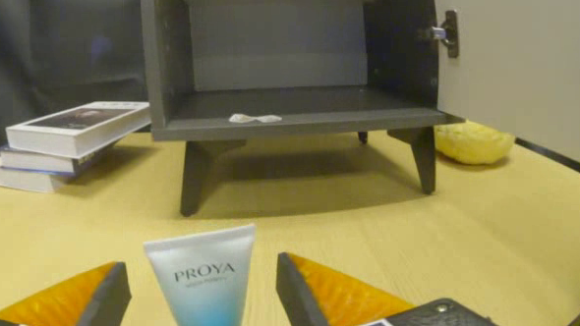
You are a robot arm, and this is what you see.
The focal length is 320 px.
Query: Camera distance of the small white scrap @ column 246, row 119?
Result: 14.5 inches.
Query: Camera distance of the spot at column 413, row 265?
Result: 12.3 inches.
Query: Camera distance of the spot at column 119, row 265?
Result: 5.2 inches.
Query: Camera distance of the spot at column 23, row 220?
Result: 13.0 inches.
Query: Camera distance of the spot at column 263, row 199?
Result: 18.2 inches.
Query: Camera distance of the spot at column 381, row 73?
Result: 22.2 inches.
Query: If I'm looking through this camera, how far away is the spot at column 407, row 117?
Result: 14.7 inches.
